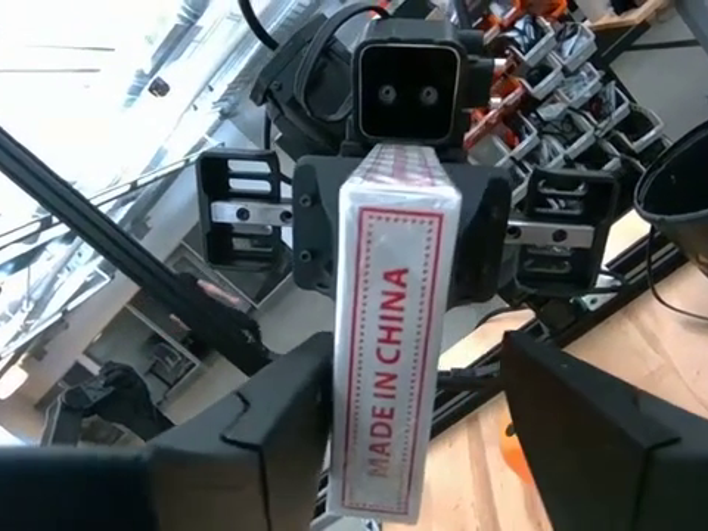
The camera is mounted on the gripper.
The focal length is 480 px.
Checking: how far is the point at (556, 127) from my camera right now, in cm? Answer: 204.4 centimeters
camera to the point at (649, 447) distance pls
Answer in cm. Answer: 5.6 centimeters
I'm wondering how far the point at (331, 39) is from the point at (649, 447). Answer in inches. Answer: 10.5 inches
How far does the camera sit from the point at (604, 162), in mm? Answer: 2036 millimeters
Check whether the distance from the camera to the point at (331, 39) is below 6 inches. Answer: nope
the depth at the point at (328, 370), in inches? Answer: 3.7 inches
